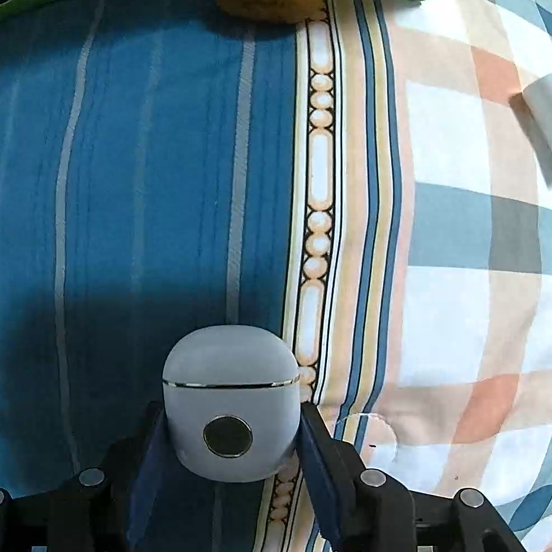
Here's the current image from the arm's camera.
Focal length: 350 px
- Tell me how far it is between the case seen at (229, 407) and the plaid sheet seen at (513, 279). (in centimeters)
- 11.5cm.
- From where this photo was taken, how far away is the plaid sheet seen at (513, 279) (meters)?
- 0.097m.
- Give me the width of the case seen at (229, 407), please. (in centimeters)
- 4.1cm.
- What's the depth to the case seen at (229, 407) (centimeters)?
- 9.6cm.
